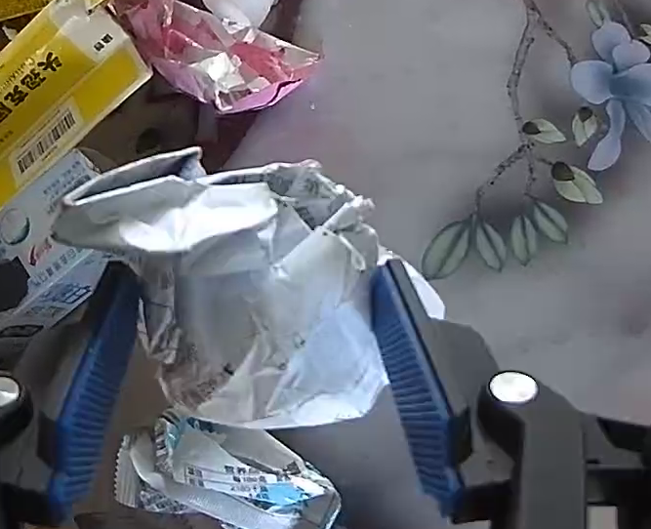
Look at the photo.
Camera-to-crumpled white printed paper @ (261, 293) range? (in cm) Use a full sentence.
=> As far as I can tell, the crumpled white printed paper @ (261, 293) is 11 cm from the camera.
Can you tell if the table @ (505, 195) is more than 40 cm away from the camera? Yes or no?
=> no
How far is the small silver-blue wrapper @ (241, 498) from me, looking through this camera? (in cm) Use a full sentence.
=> The distance from the camera to the small silver-blue wrapper @ (241, 498) is 18 cm.
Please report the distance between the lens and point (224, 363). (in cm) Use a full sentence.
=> The depth of point (224, 363) is 11 cm.
